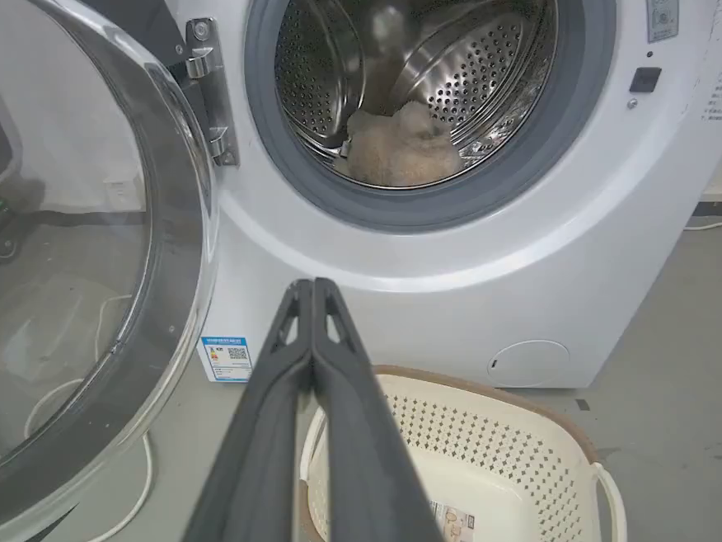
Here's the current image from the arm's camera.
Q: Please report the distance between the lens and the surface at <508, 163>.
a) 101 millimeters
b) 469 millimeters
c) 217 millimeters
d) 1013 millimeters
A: b
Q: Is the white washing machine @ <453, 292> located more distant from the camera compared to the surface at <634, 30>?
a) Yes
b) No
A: a
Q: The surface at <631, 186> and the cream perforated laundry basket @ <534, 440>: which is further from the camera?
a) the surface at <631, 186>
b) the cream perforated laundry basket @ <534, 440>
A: b
